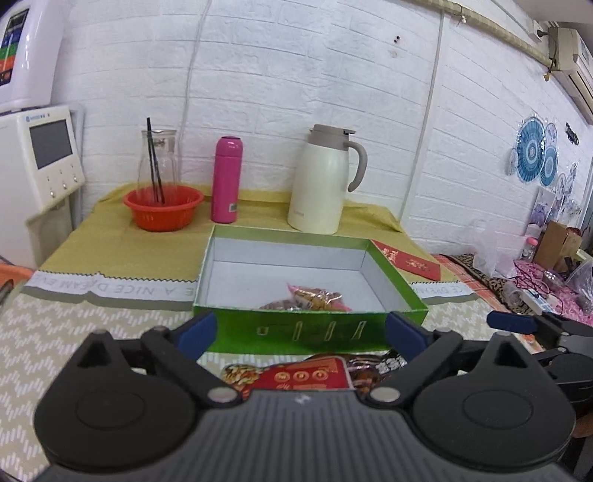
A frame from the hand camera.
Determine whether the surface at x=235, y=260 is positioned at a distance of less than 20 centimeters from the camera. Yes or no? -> No
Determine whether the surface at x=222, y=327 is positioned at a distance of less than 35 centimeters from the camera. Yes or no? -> Yes
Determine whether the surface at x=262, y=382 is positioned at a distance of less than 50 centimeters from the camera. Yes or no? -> Yes
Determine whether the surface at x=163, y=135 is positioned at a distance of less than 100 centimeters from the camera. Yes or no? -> Yes
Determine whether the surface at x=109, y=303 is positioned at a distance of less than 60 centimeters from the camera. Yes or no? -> Yes
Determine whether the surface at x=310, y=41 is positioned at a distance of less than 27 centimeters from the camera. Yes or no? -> No
